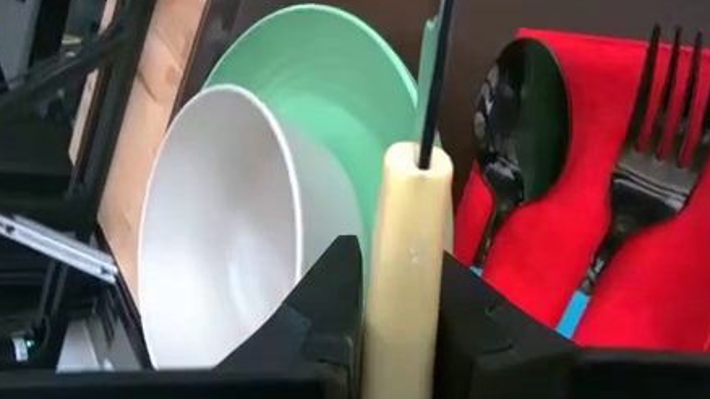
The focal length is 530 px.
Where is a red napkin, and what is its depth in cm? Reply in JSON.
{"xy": [705, 284], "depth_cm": 16.0}
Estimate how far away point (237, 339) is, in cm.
31.9
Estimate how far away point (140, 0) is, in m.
0.57
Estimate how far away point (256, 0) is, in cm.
39.6
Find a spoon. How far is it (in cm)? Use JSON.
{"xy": [521, 120], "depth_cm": 19.4}
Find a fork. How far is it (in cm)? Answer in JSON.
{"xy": [655, 179], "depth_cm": 17.3}
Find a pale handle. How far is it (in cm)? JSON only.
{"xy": [402, 308], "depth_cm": 6.9}
